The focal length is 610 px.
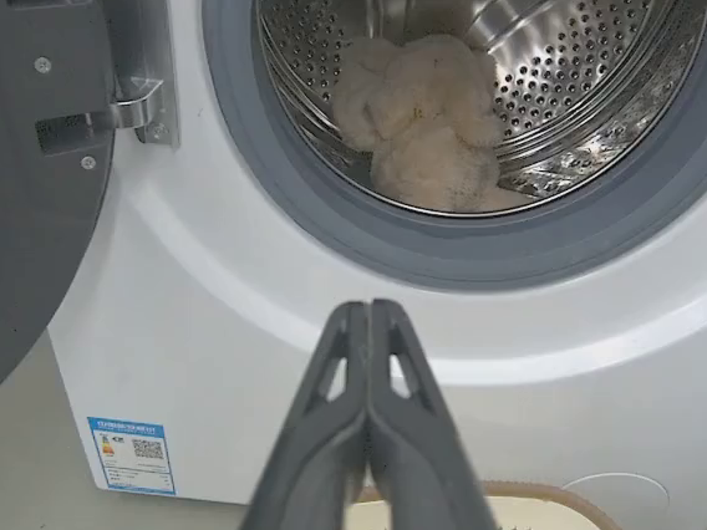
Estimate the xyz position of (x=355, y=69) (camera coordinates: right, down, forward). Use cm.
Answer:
(0.0, -21.9, 68.8)

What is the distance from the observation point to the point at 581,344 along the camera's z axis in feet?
1.526

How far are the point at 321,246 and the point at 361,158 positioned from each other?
263mm

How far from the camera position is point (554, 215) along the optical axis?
18.41 inches

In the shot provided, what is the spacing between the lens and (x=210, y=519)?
62.0 centimetres

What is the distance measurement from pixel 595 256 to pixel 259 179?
24.0 centimetres

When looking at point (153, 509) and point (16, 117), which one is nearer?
point (16, 117)

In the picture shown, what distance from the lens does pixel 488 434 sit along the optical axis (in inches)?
20.07

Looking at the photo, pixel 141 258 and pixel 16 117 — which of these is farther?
pixel 141 258

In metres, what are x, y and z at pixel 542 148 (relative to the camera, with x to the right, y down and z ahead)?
(0.236, -0.148, 0.766)

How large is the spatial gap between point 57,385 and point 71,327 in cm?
30.7

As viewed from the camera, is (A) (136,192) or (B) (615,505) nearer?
(A) (136,192)

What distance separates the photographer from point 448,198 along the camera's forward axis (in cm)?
62.0

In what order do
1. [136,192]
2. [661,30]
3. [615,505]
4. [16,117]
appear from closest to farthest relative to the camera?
[16,117] → [136,192] → [615,505] → [661,30]

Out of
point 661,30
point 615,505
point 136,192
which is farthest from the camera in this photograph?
point 661,30

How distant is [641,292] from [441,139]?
10.38 inches

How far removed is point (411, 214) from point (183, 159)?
0.187m

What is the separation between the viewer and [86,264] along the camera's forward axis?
44.4 centimetres

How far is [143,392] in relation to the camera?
0.517m

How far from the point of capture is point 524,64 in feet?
2.395

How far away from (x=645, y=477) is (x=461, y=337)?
9.03 inches

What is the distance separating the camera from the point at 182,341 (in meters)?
0.480

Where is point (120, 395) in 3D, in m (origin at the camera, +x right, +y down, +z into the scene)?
(-0.199, 0.111, 0.523)
